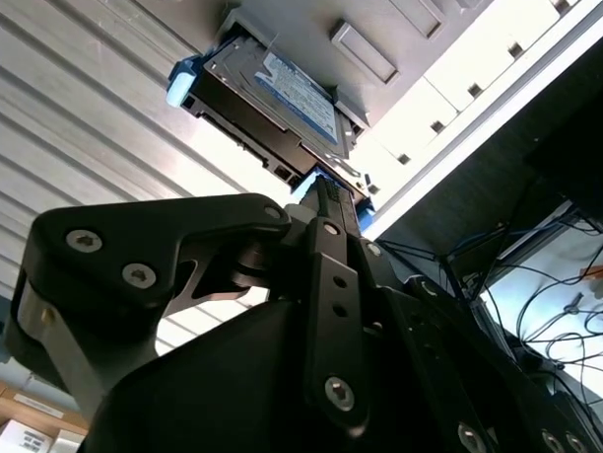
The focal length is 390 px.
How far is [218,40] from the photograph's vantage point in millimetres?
264

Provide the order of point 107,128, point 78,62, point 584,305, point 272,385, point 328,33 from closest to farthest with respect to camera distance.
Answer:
1. point 272,385
2. point 328,33
3. point 78,62
4. point 107,128
5. point 584,305

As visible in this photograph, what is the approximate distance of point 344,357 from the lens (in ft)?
0.235

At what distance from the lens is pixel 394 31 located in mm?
288

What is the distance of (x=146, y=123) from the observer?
1.113 feet

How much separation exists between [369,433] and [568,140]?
1296mm

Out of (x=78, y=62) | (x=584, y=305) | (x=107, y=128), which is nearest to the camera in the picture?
(x=78, y=62)

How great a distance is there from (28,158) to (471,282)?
134.4 centimetres

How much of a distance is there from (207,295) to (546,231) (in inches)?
51.52

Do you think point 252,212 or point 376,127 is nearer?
point 252,212

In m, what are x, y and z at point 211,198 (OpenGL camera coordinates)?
(-0.024, 0.007, -0.106)

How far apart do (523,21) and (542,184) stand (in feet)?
3.556

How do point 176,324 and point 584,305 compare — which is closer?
point 176,324

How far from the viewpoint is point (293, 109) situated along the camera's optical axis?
208 mm

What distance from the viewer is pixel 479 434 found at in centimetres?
6.7

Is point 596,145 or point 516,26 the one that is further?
point 596,145

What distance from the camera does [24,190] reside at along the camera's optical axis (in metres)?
0.375

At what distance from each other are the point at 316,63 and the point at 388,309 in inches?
10.05

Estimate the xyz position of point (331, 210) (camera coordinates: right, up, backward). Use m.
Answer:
(0.011, 0.006, -0.138)

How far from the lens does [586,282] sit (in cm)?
128.6

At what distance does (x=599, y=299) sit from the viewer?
1.326 metres

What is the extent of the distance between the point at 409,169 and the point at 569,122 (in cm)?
103.8

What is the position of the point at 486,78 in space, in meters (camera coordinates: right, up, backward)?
(0.150, 0.120, -0.314)
